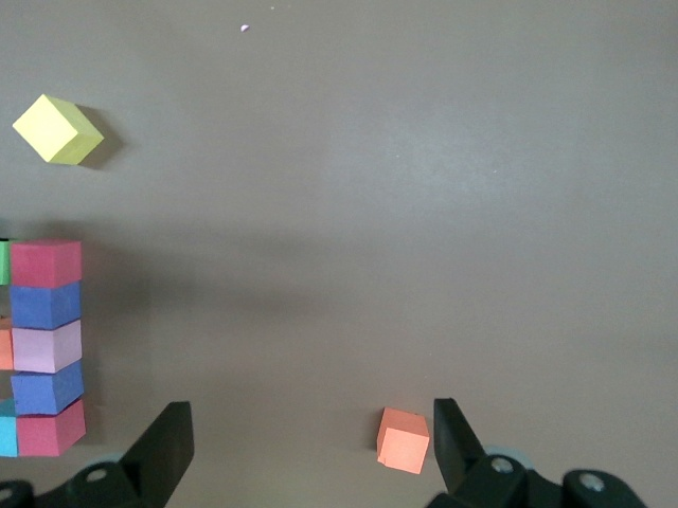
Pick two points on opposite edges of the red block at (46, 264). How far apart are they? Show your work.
Real span ≈ 6.5 cm
Edge pixels: (46, 239), (46, 287)
Span in pixels = 287 − 239 = 48 px
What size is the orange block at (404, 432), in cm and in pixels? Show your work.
Real span ≈ 7.7 cm
Edge pixels: (396, 467), (409, 413)
Span in pixels = √((409 − 396)² + (467 − 413)²) = 56 px
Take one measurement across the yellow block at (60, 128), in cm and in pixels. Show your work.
Real span ≈ 8.0 cm
Edge pixels: (38, 151), (79, 110)
Span in pixels = √((79 − 38)² + (151 − 110)²) = 58 px
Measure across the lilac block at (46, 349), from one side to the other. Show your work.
Real span ≈ 6.0 cm
Edge pixels: (46, 331), (48, 372)
Span in pixels = √((48 − 46)² + (372 − 331)²) = 41 px
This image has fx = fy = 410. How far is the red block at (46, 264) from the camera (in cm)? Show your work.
Distance = focal length × real span ÷ span in pixels = 410 × 6.5 ÷ 48 = 55.5 cm
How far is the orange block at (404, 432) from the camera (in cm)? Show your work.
Distance = focal length × real span ÷ span in pixels = 410 × 7.7 ÷ 56 = 56.4 cm
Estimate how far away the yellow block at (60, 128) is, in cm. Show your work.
Distance = focal length × real span ÷ span in pixels = 410 × 8.0 ÷ 58 = 56.6 cm
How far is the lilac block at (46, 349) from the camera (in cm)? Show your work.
Distance = focal length × real span ÷ span in pixels = 410 × 6.0 ÷ 41 = 60.0 cm
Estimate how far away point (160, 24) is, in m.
0.556
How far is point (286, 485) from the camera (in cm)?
65.3
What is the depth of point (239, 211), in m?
0.589
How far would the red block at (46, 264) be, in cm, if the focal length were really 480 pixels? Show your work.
Distance = focal length × real span ÷ span in pixels = 480 × 6.5 ÷ 48 = 65.0 cm
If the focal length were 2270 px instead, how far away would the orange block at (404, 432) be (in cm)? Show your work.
Distance = focal length × real span ÷ span in pixels = 2270 × 7.7 ÷ 56 = 312.1 cm
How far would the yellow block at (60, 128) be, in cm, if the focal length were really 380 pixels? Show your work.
Distance = focal length × real span ÷ span in pixels = 380 × 8.0 ÷ 58 = 52.4 cm
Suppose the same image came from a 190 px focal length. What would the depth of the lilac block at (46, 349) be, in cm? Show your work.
Distance = focal length × real span ÷ span in pixels = 190 × 6.0 ÷ 41 = 27.8 cm
